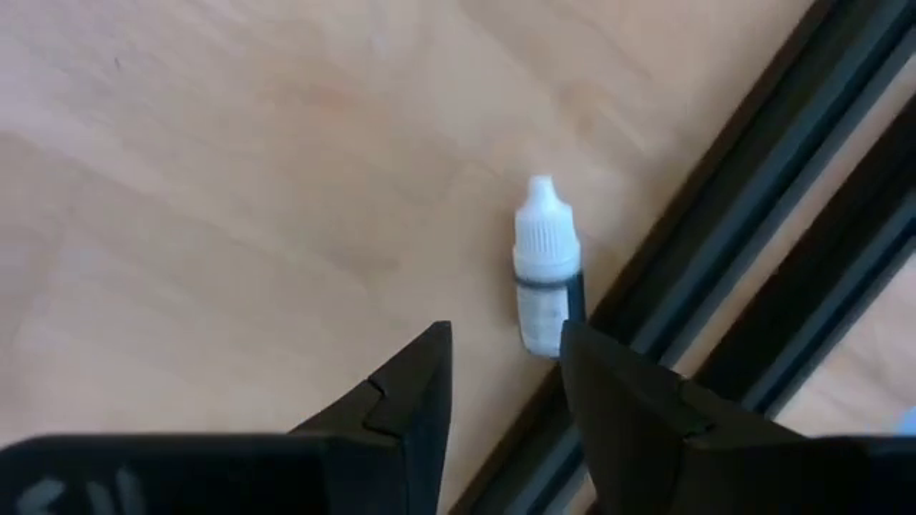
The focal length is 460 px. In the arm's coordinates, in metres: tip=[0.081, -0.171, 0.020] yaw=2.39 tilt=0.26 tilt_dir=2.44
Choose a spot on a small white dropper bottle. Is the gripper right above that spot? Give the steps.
Small white dropper bottle: pixel (546, 272)
Where the gripper would land: (470, 290)
Offset right in the picture ≈ 0.017 m
Offset up in the picture ≈ 0.009 m
Picture right, in the arm's axes = (cos(yaw), sin(yaw)) = (cos(2.39), sin(2.39)) = (-0.731, 0.683)
Picture up, in the arm's axes = (-sin(yaw), cos(yaw)) = (-0.683, -0.731)
Move = offset right × picture right + offset up × picture up = 0.017 × (-0.731, 0.683) + 0.009 × (-0.683, -0.731) = (-0.019, 0.005) m
Goal = tip + move = (0.081, -0.171) + (-0.019, 0.005) = (0.062, -0.166) m
Distance to move = √((-0.019)² + 0.005²) = 0.01965 m
Lined up (within 0.02 m)? 0.01965 < 0.02, so yes
